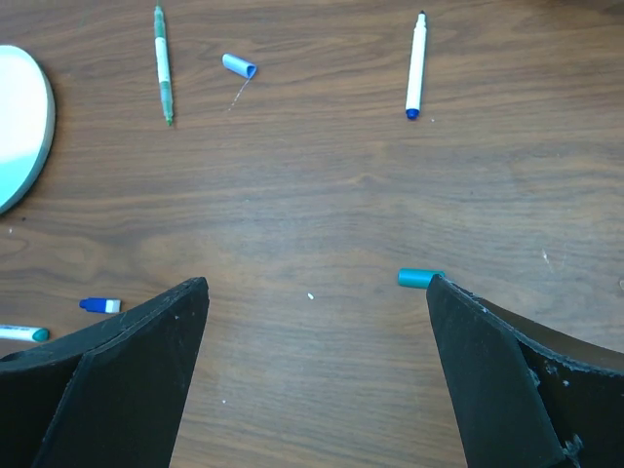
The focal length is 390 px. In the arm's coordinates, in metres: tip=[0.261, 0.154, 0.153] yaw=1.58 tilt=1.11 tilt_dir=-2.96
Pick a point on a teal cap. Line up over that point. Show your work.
Teal cap: pixel (410, 278)
Spot straight below the gripper: (381, 301)
Error right in the picture ≈ 0.022 m
Error up in the picture ≈ 0.015 m
Picture right, in the arm's axes = (cos(yaw), sin(yaw)) = (cos(1.58), sin(1.58)) = (-0.009, 1.000)
Picture up, in the arm's axes = (-sin(yaw), cos(yaw)) = (-1.000, -0.009)
Move = error right × picture right + error up × picture up = 0.022 × (-0.009, 1.000) + 0.015 × (-1.000, -0.009) = (-0.015, 0.022) m
Goal = tip + move = (0.261, 0.154) + (-0.015, 0.022) = (0.246, 0.176) m
Length of the move = √((-0.015)² + 0.022²) = 0.027 m
Lined up already (within 0.02 m)? 0.027 ≥ 0.02, so no
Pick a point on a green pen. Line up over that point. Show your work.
Green pen: pixel (159, 17)
Spot straight below the gripper: (381, 301)
Error right in the picture ≈ -0.205 m
Error up in the picture ≈ 0.281 m
Picture right, in the arm's axes = (cos(yaw), sin(yaw)) = (cos(1.58), sin(1.58)) = (-0.009, 1.000)
Picture up, in the arm's axes = (-sin(yaw), cos(yaw)) = (-1.000, -0.009)
Move = error right × picture right + error up × picture up = -0.205 × (-0.009, 1.000) + 0.281 × (-1.000, -0.009) = (-0.279, -0.208) m
Goal = tip + move = (0.261, 0.154) + (-0.279, -0.208) = (-0.018, -0.054) m
Length of the move = √((-0.279)² + (-0.208)²) = 0.348 m
Lined up already (within 0.02 m)? 0.348 ≥ 0.02, so no
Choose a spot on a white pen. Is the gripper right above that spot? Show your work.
White pen: pixel (416, 63)
Spot straight below the gripper: (381, 301)
Error right in the picture ≈ 0.036 m
Error up in the picture ≈ 0.174 m
Picture right, in the arm's axes = (cos(yaw), sin(yaw)) = (cos(1.58), sin(1.58)) = (-0.009, 1.000)
Picture up, in the arm's axes = (-sin(yaw), cos(yaw)) = (-1.000, -0.009)
Move = error right × picture right + error up × picture up = 0.036 × (-0.009, 1.000) + 0.174 × (-1.000, -0.009) = (-0.174, 0.034) m
Goal = tip + move = (0.261, 0.154) + (-0.174, 0.034) = (0.087, 0.188) m
Length of the move = √((-0.174)² + 0.034²) = 0.177 m
Lined up (within 0.02 m)? 0.177 ≥ 0.02, so no
